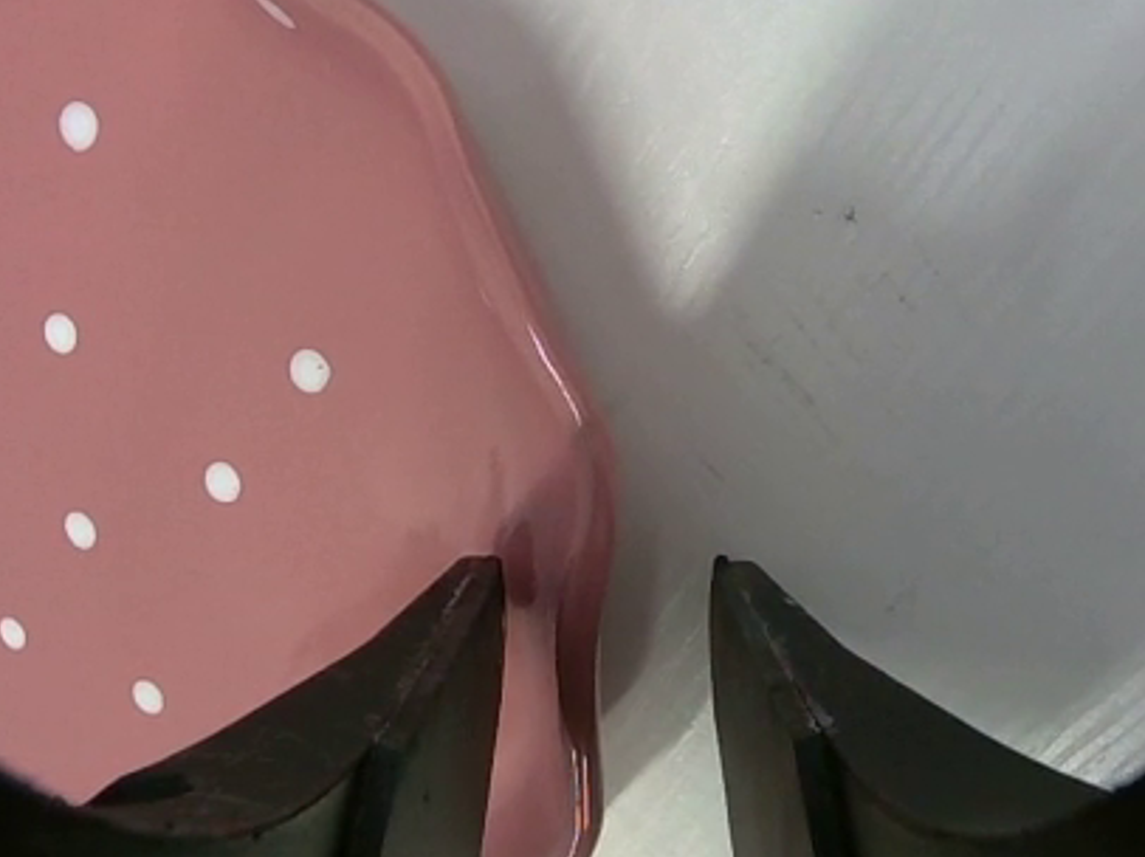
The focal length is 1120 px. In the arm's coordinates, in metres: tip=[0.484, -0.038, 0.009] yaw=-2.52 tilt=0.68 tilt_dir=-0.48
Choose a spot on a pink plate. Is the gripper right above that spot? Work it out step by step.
Pink plate: pixel (80, 322)
Going straight down, the gripper lands at: (605, 584)
Offset right in the image ≈ -0.077 m
Offset up in the image ≈ 0.033 m
Image right, in the arm's axes = (cos(yaw), sin(yaw)) = (cos(-2.52), sin(-2.52)) = (-0.813, -0.582)
Image up, in the arm's axes = (-sin(yaw), cos(yaw)) = (0.582, -0.813)
Move = offset right × image right + offset up × image up = -0.077 × (-0.813, -0.582) + 0.033 × (0.582, -0.813) = (0.082, 0.018) m
Goal = tip + move = (0.484, -0.038) + (0.082, 0.018) = (0.566, -0.020) m
Distance to move = √(0.082² + 0.018²) = 0.084 m
Lined up (within 0.02 m)? 0.084 ≥ 0.02, so no
